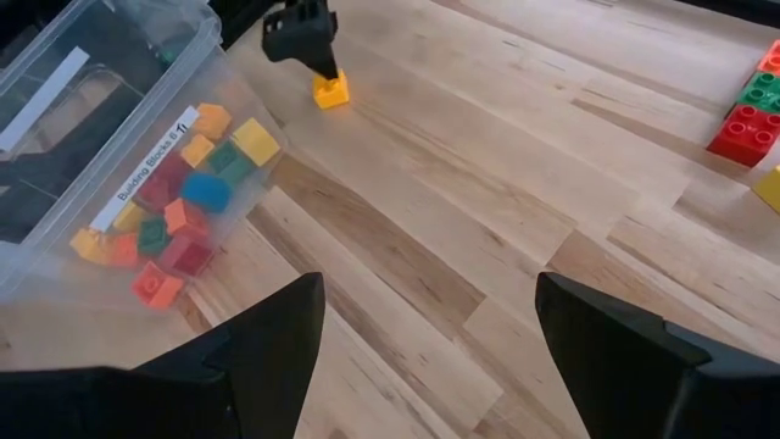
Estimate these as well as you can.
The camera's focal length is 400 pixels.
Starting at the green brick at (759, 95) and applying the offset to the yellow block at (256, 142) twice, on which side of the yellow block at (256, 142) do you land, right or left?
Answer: left
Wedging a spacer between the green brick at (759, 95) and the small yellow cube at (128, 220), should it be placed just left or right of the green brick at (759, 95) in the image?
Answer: left
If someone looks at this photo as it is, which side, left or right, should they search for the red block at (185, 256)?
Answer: left
